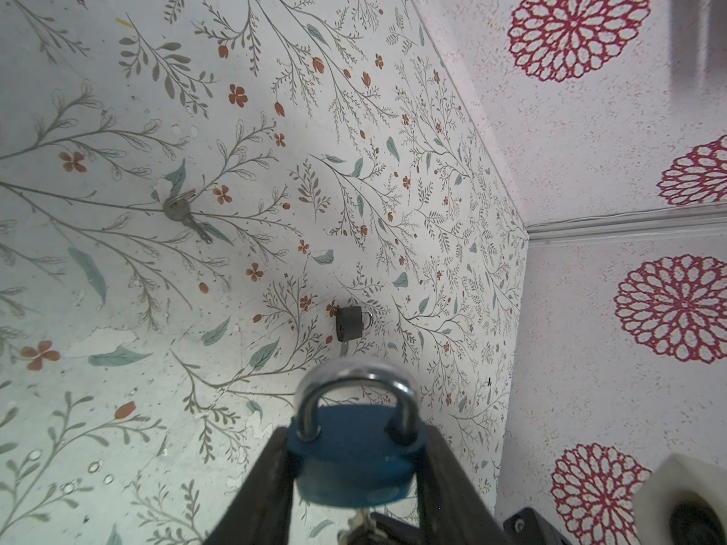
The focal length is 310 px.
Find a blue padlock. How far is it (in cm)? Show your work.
Location: (354, 459)
Edges: (349, 507), (365, 359)
Apparent size = sqrt((365 - 349)^2 + (507 - 359)^2) = 149 px
Real size: about 4.1 cm
Distance = focal length * real size / apparent size = 310 * 4.1 / 149 = 8.5 cm
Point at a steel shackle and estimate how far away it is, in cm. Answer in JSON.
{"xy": [354, 378], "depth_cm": 7.7}
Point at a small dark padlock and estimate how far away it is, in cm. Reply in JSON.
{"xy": [350, 323], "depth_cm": 32.0}
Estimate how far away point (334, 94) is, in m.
0.331
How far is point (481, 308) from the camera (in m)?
0.579
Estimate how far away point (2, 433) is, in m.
0.158
